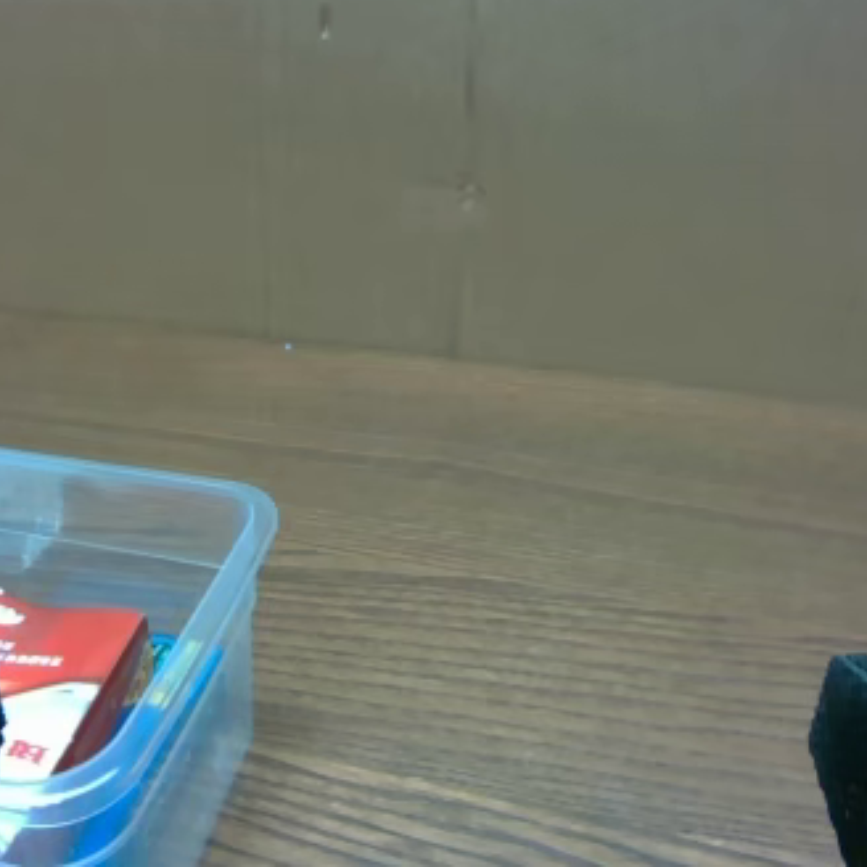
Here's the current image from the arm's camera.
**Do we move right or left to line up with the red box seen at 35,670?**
left

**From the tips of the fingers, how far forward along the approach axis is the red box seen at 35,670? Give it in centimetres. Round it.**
13 centimetres

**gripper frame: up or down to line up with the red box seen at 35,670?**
down

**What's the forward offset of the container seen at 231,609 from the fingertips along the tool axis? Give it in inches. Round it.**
5 inches

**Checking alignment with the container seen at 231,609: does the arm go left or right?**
left

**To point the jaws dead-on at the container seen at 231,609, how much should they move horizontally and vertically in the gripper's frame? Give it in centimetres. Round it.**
left 5 centimetres, down 9 centimetres

